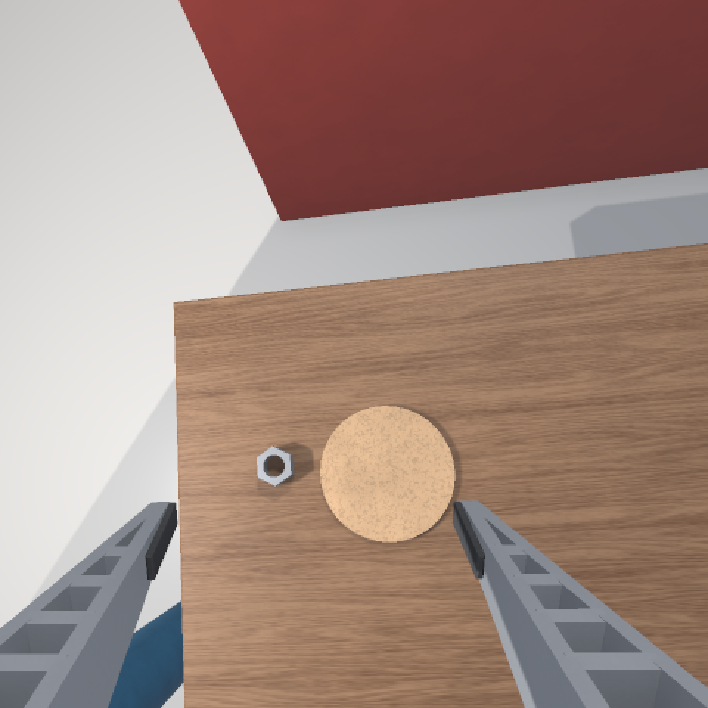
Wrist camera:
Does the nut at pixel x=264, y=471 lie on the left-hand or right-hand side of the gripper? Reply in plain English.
Left, that's it.
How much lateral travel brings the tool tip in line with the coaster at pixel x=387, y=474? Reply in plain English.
Best guess: 5.5 cm to the right.
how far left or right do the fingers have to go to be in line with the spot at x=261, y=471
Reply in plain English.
It's 3.9 cm to the left.
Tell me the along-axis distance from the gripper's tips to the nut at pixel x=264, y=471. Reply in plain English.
Around 26.9 cm forward.
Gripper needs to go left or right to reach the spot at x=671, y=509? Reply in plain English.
My answer: right.
